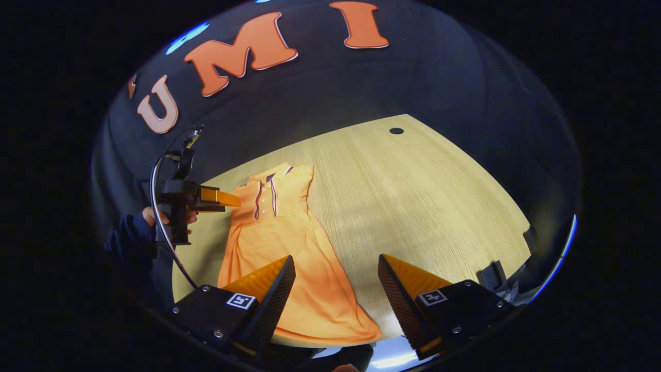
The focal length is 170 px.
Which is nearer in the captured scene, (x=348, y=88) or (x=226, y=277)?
(x=226, y=277)

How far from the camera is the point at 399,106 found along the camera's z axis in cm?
56.6

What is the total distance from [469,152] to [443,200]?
588mm

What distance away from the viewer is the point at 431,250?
23.9 cm

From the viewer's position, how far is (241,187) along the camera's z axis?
0.474 metres

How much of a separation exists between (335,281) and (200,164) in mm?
791

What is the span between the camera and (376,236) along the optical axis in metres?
0.293

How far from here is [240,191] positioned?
46.1cm

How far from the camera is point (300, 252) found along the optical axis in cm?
29.8

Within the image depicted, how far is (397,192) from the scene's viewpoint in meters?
0.351

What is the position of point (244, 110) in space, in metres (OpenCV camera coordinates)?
(-0.312, -0.324, 0.470)

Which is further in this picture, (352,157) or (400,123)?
(400,123)

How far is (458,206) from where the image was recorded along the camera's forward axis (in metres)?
0.273

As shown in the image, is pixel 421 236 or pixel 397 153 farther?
pixel 397 153

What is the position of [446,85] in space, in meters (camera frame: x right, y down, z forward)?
(0.492, -0.507, 0.429)

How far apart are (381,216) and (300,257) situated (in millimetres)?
184

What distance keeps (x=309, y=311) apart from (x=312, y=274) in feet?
0.273

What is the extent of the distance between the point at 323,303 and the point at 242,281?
194 mm

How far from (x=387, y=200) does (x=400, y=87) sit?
52.2cm

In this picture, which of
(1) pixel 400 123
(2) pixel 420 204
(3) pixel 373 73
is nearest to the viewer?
(2) pixel 420 204

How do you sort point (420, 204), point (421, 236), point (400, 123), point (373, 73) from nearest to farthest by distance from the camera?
point (421, 236) → point (420, 204) → point (373, 73) → point (400, 123)

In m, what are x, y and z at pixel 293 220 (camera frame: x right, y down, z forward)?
(-0.085, 0.076, 0.356)

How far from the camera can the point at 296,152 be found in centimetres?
59.4
